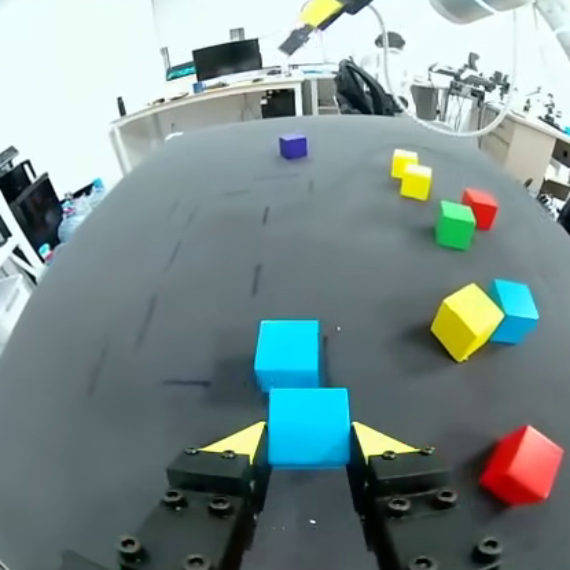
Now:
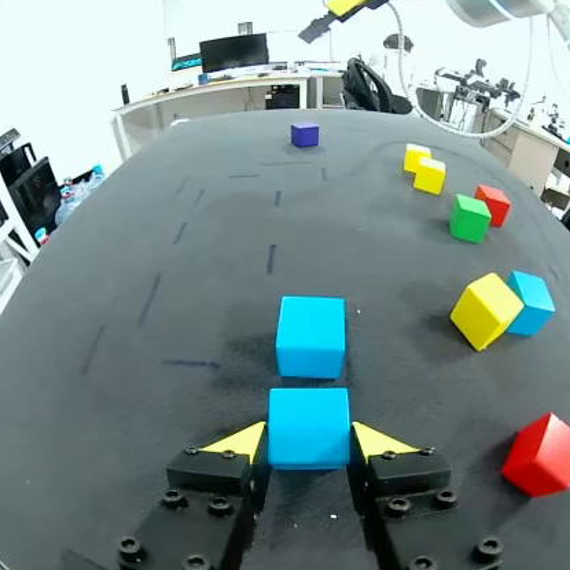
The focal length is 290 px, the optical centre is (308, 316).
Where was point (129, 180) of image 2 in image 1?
[126, 200]
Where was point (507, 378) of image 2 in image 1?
[489, 387]
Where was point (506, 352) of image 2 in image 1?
[488, 361]
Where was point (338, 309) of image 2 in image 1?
[313, 330]
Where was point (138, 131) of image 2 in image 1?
[136, 142]
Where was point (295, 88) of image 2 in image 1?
[290, 92]
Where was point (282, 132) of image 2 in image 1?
[271, 145]
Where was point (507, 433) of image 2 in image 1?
[486, 443]
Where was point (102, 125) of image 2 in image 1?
[100, 138]
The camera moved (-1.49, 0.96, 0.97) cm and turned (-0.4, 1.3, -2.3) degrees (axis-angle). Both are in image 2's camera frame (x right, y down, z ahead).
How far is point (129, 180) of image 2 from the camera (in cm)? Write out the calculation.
Match in image 1: (126, 200)
Lens distortion: too large to triangulate
Depth: about 32.0 cm
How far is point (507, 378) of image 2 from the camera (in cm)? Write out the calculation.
Match in image 1: (489, 387)
Lens distortion: too large to triangulate
Depth: about 14.4 cm
